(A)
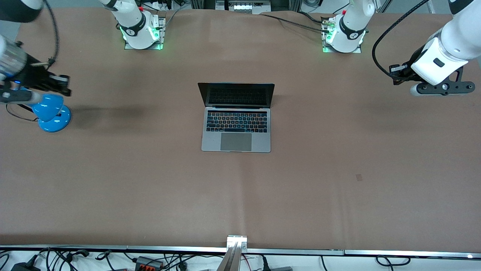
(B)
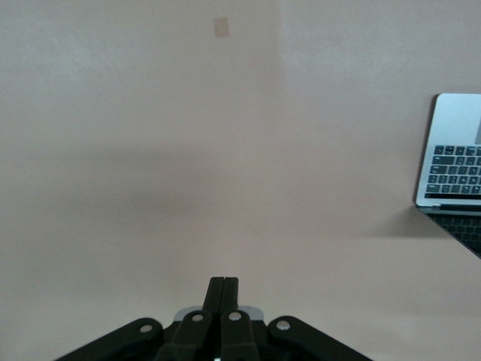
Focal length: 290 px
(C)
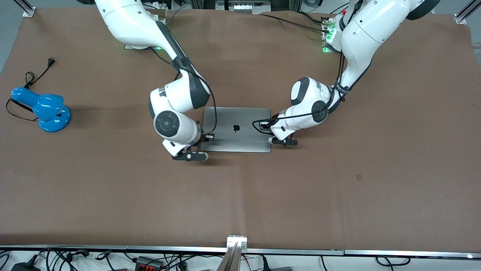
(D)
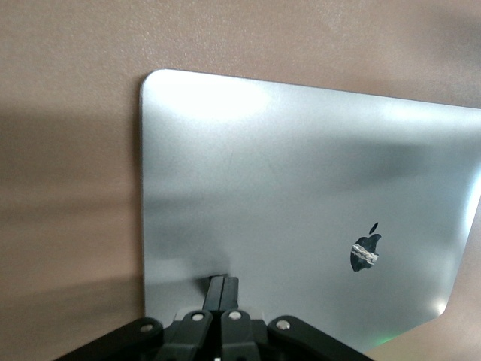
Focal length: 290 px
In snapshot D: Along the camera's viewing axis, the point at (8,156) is 4.2 in out.
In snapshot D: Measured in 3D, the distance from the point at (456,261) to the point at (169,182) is 12.3 in.
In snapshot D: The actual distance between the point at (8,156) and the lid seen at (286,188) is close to 5.0 in.
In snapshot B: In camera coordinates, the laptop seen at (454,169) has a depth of 21.2 in.
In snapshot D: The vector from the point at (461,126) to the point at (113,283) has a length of 10.7 in.
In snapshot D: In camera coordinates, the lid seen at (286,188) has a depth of 6.5 in.
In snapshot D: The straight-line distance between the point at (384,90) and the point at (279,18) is 3.6 in.
